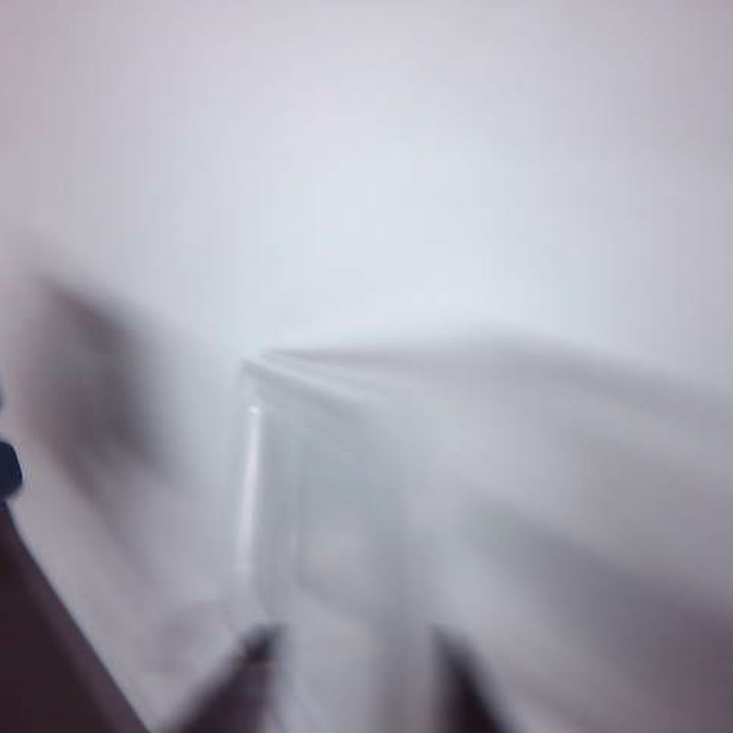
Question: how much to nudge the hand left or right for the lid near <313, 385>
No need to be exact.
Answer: left by 2 centimetres

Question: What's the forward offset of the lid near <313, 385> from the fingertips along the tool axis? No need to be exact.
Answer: 9 centimetres

